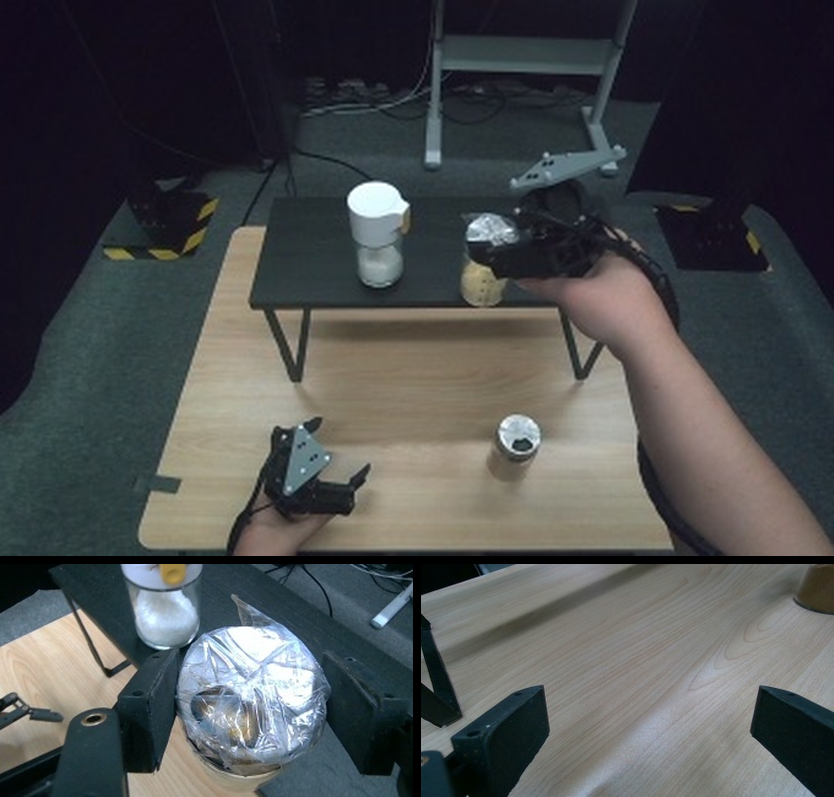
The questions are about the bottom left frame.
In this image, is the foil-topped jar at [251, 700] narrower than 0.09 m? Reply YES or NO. YES
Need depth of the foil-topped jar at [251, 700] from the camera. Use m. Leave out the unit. 0.079
